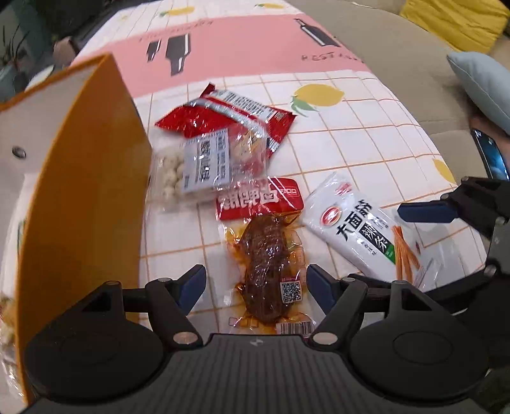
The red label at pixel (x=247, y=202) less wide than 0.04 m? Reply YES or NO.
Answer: YES
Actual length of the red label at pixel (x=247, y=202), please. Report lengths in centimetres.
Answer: At full length, the red label at pixel (x=247, y=202) measures close to 6.5 cm.
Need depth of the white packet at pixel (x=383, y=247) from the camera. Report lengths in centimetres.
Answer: The white packet at pixel (x=383, y=247) sits 16.8 cm from the camera.
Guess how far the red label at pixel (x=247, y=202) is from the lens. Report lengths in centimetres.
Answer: Measured from the camera, the red label at pixel (x=247, y=202) is 17.7 cm away.
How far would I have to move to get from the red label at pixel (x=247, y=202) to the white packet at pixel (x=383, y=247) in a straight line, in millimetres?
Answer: The distance from the red label at pixel (x=247, y=202) to the white packet at pixel (x=383, y=247) is 114 mm.
